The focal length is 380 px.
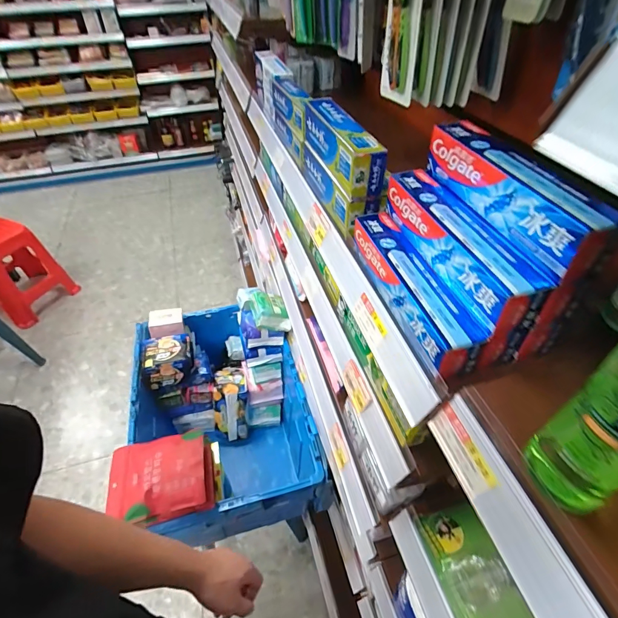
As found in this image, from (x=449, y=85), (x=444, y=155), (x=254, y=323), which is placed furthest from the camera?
(x=254, y=323)

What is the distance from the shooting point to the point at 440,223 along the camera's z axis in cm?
34.8

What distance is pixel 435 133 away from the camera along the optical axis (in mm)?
390

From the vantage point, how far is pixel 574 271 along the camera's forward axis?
0.903 feet

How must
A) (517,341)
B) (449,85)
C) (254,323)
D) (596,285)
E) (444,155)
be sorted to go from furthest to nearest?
(254,323)
(449,85)
(444,155)
(517,341)
(596,285)

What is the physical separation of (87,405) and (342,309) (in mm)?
1738

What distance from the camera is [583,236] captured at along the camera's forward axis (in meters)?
0.25

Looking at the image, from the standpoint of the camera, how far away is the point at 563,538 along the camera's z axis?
250mm

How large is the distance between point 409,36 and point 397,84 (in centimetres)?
5.6

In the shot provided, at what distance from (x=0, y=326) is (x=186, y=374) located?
1494 millimetres

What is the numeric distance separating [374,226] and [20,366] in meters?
2.23

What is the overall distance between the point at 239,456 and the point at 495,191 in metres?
1.03

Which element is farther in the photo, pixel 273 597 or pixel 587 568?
pixel 273 597

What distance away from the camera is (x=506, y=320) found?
0.29 metres

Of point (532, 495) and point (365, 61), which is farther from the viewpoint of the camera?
point (365, 61)

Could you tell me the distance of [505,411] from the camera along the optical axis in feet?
1.21

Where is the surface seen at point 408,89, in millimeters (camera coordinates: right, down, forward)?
(129, -283, 492)

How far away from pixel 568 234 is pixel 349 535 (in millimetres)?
912

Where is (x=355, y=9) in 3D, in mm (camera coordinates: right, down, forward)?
(78, -497, 630)

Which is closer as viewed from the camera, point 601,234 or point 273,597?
point 601,234

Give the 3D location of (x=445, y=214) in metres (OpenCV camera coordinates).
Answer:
(0.127, -0.088, 0.355)

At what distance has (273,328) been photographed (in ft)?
3.41

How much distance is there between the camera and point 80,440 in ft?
5.64
